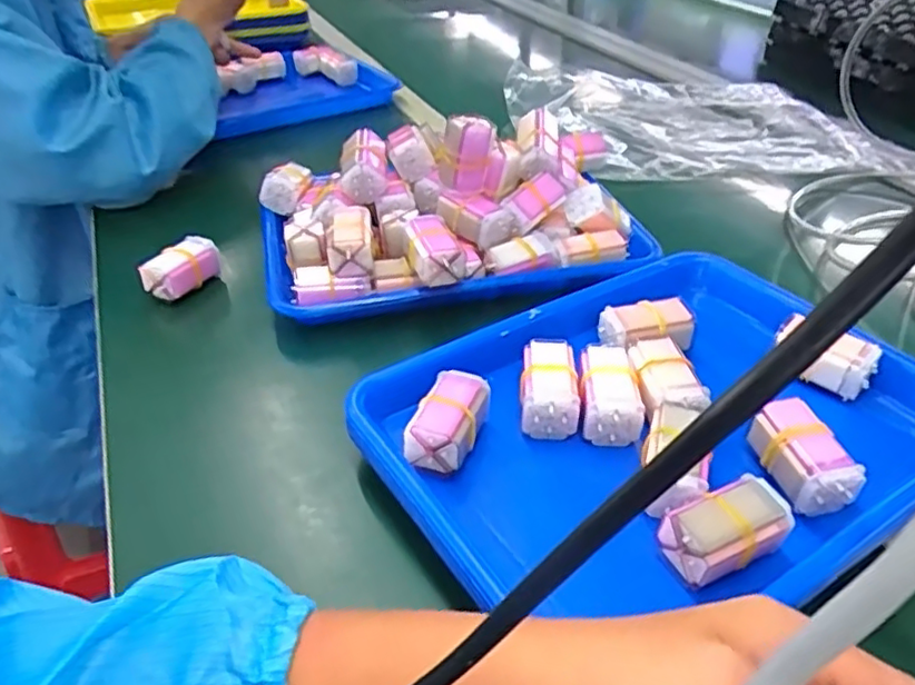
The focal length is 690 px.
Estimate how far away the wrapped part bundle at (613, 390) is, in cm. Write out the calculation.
Opposite edges: (611, 347), (615, 447)
Real size ≈ 6.2 cm
Size in pixels = √((615 − 611)² + (447 − 347)²) = 100 px
Distance from the camera = focal length × real size / size in pixels = 690 × 6.2 / 100 = 42.8 cm
